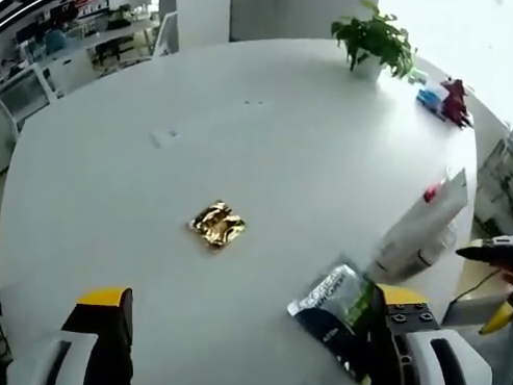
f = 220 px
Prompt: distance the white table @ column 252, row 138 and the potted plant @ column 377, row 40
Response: The distance is about 27.7 in.

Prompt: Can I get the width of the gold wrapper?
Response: I'd say 2.3 in.

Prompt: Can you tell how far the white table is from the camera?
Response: Its depth is about 16.7 in.

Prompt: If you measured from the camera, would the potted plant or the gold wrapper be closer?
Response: The gold wrapper is closer to the camera.

